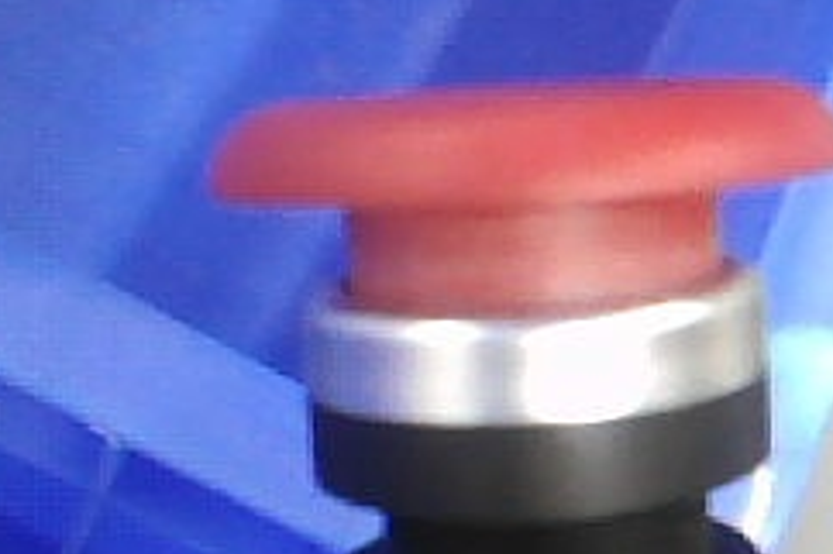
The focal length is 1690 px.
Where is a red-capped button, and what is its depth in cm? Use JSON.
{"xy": [562, 197], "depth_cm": 9.5}
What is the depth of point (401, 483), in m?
0.103
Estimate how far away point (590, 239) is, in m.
0.098
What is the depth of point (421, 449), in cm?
10.2
